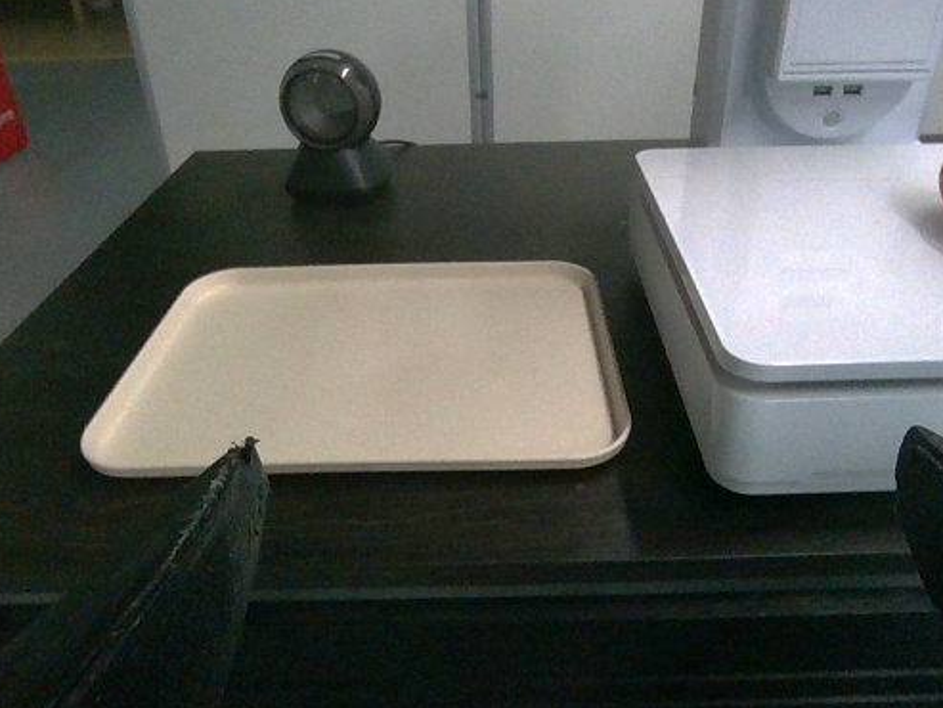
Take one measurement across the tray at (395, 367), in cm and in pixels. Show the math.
Actual size ≈ 30.5 cm
Edges: (125, 373), (615, 363)
Apparent size = sqrt((615 - 125)^2 + (373 - 363)^2) = 490 px
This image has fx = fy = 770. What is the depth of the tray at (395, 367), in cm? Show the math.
Depth = focal length * actual size / apparent size = 770 * 30.5 / 490 = 47.9 cm
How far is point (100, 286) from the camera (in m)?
0.600
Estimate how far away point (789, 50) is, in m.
0.577
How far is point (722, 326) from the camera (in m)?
0.363
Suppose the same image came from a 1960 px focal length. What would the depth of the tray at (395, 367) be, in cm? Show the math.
Depth = focal length * actual size / apparent size = 1960 * 30.5 / 490 = 122.0 cm
